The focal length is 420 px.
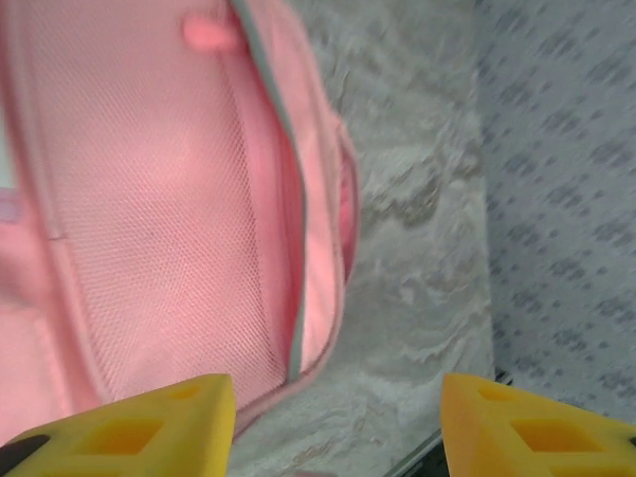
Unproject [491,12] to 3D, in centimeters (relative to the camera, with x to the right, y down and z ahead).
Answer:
(28.7, -37.4, 67.7)

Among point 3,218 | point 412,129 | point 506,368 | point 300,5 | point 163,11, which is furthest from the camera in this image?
point 506,368

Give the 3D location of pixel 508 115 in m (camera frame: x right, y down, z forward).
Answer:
(0.316, -0.204, 0.681)

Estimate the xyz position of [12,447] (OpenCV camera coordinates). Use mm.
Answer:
(-46, 32, 63)

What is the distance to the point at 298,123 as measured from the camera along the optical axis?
232mm

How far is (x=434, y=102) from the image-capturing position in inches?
22.39

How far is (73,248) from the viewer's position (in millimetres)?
161

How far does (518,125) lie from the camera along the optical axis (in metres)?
0.672

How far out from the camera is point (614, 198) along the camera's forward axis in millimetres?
593

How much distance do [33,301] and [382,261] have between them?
384mm

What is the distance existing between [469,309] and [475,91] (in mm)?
343

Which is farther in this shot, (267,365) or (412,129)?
(412,129)

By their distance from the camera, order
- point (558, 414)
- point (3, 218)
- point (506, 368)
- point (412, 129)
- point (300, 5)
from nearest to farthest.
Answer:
point (558, 414), point (3, 218), point (300, 5), point (412, 129), point (506, 368)

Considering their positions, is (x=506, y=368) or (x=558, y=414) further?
(x=506, y=368)

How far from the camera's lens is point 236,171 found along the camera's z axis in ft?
0.728

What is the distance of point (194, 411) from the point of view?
7.2 centimetres

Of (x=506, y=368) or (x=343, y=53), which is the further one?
(x=506, y=368)

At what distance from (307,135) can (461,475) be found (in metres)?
0.192

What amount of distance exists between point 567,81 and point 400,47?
292mm

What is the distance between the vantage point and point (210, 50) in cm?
20.8

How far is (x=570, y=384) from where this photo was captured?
665 mm

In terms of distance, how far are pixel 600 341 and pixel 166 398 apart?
732 millimetres

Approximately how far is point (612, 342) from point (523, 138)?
1.130 feet
